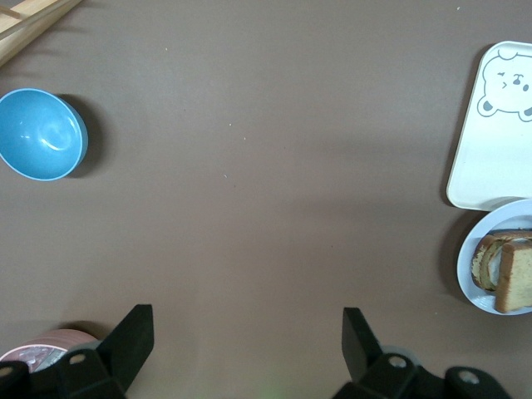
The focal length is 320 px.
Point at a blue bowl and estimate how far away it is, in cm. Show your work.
Location: (43, 132)
Edge pixels: (44, 91), (44, 180)
Apparent size = 180 - 91 = 89 px
True size ≈ 13.5 cm
Depth = focal length * true size / apparent size = 320 * 13.5 / 89 = 48.5 cm
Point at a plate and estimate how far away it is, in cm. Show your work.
Location: (492, 165)
Edge pixels: (489, 49), (489, 210)
Apparent size = 210 - 49 = 161 px
True size ≈ 26.5 cm
Depth = focal length * true size / apparent size = 320 * 26.5 / 161 = 52.7 cm
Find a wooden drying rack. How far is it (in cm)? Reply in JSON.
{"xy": [25, 21], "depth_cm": 45.5}
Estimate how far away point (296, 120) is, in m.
0.53
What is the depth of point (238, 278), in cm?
59.7
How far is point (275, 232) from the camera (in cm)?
57.5
